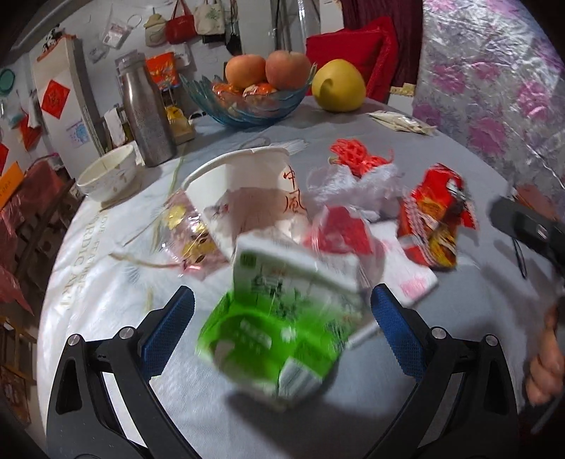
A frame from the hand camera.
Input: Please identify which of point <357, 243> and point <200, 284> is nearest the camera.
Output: point <357, 243>
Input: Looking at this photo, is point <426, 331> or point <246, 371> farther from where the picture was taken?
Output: point <246, 371>
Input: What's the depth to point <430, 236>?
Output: 144 mm
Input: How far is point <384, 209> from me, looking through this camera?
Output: 189 mm
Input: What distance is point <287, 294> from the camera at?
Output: 111 mm
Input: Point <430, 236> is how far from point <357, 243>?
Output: 72 mm
